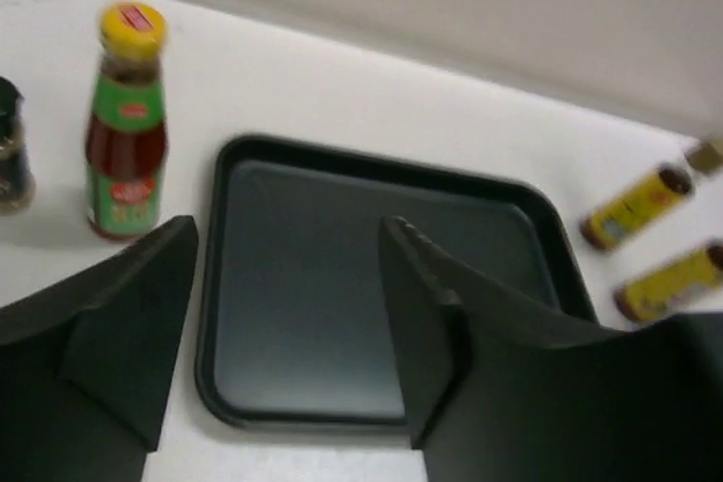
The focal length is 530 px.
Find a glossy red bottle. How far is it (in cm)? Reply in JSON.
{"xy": [126, 129], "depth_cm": 29.8}
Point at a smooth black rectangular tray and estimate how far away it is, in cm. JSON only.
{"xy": [374, 163], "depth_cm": 49.3}
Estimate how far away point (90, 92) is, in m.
0.46
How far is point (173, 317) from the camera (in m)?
0.12
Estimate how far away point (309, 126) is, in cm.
52.4
